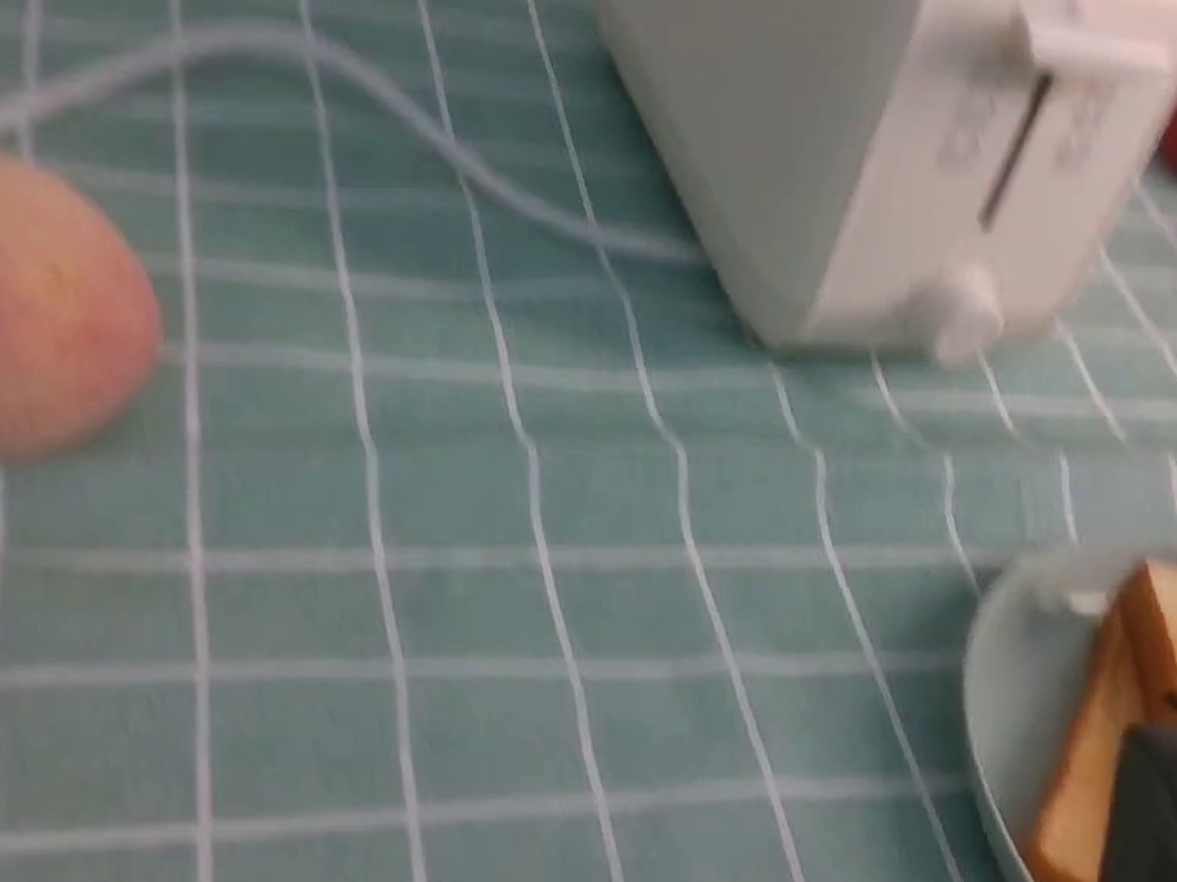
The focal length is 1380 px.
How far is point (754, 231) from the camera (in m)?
0.46
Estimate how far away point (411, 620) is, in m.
0.37
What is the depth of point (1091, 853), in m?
0.36
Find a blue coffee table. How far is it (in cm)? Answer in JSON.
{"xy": [454, 590], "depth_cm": 37.8}
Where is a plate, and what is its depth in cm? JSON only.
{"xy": [1003, 676], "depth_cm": 42.3}
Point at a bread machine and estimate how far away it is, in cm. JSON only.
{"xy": [854, 101], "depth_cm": 41.3}
